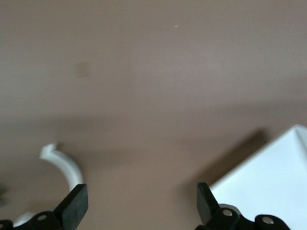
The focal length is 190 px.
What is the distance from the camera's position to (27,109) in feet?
1.25

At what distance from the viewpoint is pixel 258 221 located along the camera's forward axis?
96 mm

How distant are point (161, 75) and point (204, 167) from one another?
0.24 metres

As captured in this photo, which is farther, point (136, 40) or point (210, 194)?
point (136, 40)

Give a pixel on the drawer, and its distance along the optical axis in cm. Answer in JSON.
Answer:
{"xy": [273, 182], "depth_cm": 45.6}

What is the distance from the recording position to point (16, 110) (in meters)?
0.38

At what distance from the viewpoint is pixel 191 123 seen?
0.43m

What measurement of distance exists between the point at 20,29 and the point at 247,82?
496 mm

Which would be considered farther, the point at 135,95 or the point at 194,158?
the point at 194,158

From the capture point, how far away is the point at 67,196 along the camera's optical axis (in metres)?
0.13

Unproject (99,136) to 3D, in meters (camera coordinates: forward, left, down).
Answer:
(0.406, 0.122, 0.042)

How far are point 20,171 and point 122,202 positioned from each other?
9.07 inches

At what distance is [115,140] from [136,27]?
24.6 centimetres

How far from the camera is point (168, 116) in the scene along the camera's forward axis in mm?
422

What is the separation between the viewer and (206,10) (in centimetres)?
40.4

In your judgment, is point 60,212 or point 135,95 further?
point 135,95

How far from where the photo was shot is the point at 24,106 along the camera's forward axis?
378 millimetres

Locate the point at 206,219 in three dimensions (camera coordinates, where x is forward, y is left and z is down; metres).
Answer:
(0.120, -0.033, 0.066)
